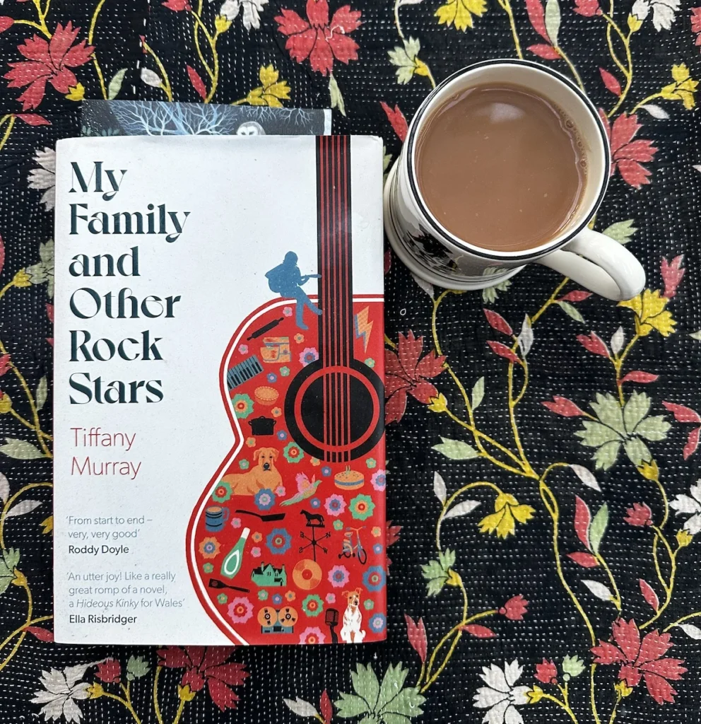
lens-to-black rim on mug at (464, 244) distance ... 358mm
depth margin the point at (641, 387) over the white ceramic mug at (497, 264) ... 62mm
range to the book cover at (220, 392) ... 400mm
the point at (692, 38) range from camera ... 432mm
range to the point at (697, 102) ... 430mm
